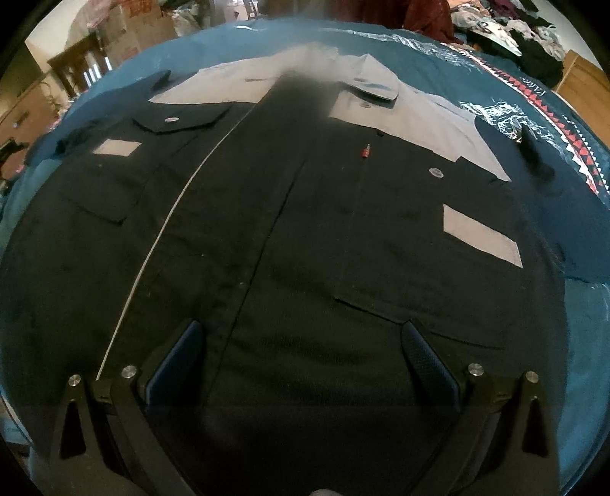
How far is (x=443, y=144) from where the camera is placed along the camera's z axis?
174 mm

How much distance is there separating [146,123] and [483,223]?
11.94 inches

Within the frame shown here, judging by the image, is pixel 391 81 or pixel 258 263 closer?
pixel 258 263

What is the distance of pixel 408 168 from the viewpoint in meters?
0.145

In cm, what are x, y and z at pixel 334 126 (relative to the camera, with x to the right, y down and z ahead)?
(2.4, -10.3, 16.5)

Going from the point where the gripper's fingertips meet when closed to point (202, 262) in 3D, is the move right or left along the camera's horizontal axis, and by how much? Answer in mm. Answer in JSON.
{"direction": "left", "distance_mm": 50}

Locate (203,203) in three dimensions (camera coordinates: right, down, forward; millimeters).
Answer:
(-57, -29, 121)

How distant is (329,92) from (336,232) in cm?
17.8

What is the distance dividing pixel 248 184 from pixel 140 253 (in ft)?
0.239

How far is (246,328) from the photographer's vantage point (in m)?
0.092

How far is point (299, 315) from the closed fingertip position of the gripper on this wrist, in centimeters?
3.6

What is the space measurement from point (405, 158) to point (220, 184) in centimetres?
13.0

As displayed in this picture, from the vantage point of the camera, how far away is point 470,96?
0.234 m

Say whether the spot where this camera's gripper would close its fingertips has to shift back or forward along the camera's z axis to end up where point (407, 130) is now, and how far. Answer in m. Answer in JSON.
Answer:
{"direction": "forward", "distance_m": 0.049}

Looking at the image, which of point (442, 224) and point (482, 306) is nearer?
point (482, 306)

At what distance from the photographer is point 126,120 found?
177 mm

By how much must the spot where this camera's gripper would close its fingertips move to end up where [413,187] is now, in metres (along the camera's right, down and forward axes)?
(0.070, -0.080, 0.006)

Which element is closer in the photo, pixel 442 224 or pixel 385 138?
pixel 442 224

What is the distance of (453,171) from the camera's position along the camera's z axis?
14.9cm

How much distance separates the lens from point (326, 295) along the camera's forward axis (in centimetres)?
10.0

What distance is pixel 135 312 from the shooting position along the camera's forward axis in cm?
9.0

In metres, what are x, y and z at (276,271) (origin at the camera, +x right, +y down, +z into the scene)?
(-0.012, 0.007, 0.105)

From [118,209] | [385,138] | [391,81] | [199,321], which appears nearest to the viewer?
[199,321]

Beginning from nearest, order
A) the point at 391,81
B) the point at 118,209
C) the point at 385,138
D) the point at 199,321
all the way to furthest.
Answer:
the point at 199,321
the point at 118,209
the point at 385,138
the point at 391,81

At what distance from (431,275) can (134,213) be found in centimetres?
17.4

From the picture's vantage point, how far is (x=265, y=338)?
90mm

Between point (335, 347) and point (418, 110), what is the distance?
0.843ft
